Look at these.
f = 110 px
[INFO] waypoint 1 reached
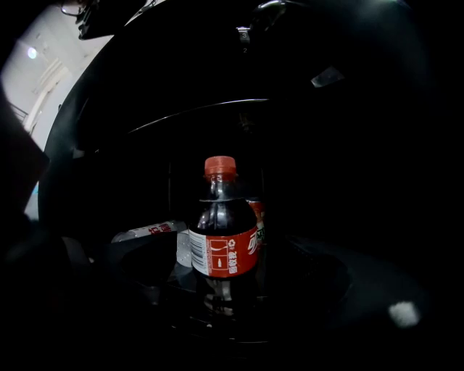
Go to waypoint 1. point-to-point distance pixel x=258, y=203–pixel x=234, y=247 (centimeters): 17
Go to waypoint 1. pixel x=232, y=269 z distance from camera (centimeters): 6
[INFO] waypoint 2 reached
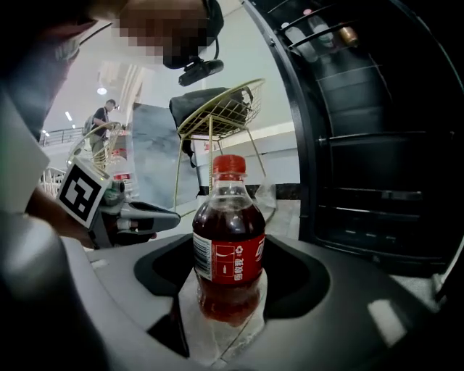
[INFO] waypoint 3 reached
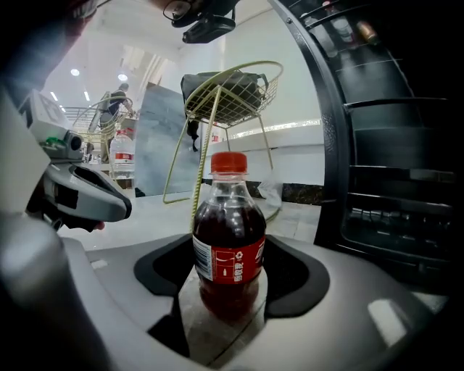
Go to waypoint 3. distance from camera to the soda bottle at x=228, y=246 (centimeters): 6
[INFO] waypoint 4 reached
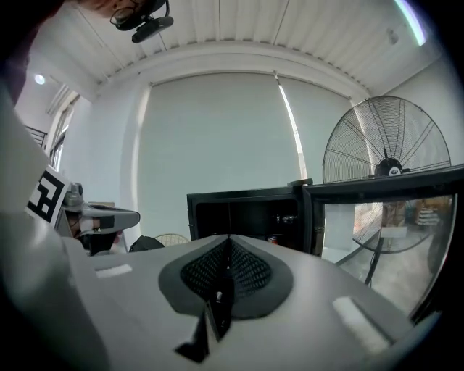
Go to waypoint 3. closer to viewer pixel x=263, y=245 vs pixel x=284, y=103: pixel x=263, y=245
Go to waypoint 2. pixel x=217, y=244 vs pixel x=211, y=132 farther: pixel x=211, y=132
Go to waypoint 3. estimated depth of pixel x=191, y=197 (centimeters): 60
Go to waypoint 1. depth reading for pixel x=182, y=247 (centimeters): 18
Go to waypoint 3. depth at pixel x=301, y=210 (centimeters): 40
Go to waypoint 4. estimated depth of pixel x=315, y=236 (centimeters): 21
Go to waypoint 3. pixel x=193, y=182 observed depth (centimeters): 87
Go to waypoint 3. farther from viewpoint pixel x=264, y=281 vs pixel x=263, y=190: pixel x=263, y=190
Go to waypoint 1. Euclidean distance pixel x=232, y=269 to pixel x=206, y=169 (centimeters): 9
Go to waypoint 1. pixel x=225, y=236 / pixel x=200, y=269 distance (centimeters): 3
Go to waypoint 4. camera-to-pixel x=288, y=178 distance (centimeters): 96
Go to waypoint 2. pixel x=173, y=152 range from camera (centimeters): 78
